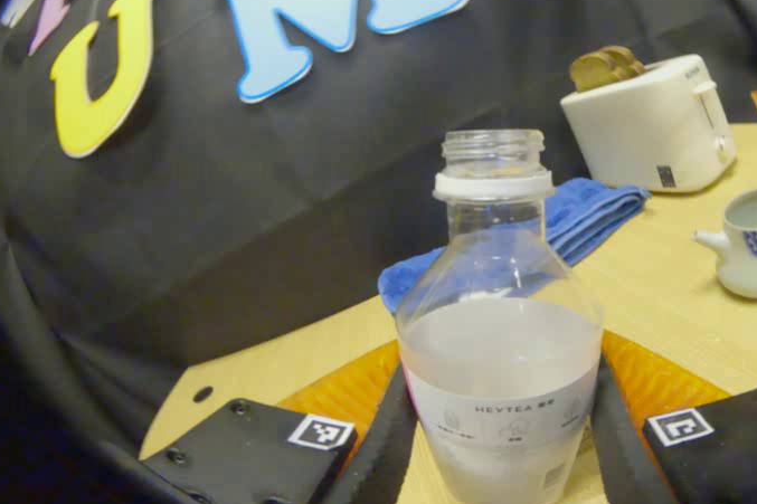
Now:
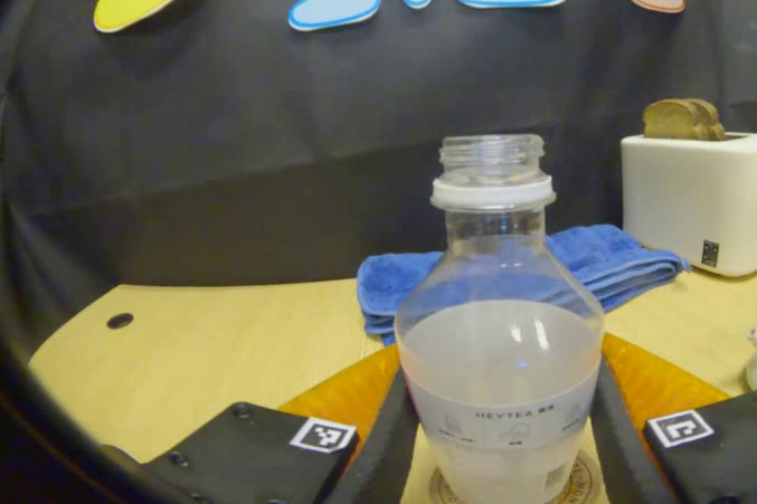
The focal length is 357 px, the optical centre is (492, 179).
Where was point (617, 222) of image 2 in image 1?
[585, 174]
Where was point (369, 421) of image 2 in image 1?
on the gripper
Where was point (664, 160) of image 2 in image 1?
[601, 107]
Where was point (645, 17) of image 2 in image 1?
out of view
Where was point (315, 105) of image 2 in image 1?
[294, 157]
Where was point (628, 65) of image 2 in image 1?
[542, 39]
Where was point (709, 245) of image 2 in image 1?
[662, 169]
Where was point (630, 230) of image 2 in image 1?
[596, 177]
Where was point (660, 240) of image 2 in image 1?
[621, 178]
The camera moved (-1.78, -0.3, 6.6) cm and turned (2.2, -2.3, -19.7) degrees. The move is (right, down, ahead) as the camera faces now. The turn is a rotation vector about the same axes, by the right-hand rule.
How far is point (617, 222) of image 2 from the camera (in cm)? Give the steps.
In image 1: (585, 174)
Lens distortion: too large to triangulate
Depth ≈ 48.0 cm
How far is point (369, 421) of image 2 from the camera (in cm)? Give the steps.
In image 1: it moves with the camera, so can't triangulate
Depth ≈ 7.3 cm
